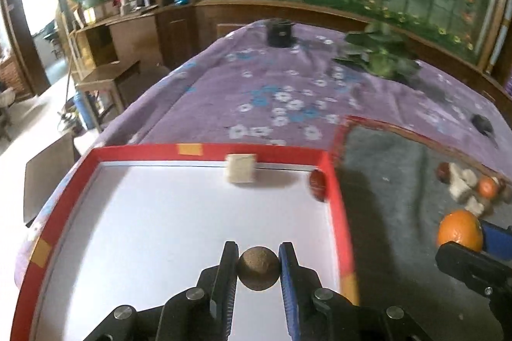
Should a person facing the camera turn left to look at the green leafy plant? Answer: Yes
Rejecting the object shown lower in the frame, which of the small brown round fruit located at 259,268 or the green leafy plant would be chosen? Answer: The green leafy plant
When sorting by increasing size, is it an error if the black cup comes later than the beige cube located at 241,168? Answer: No
If the lens is focused on the green leafy plant, should I tell the photographer to turn the focus farther or nearer to sharpen the beige cube located at 241,168? Answer: Nearer
If the green leafy plant slid sideways at a constant speed, which way, left or right, would get it out of the photo later? Answer: Left
Suppose the beige cube located at 241,168 and the black cup traded spots. Would the beige cube located at 241,168 then be nearer the camera than the black cup? Answer: No
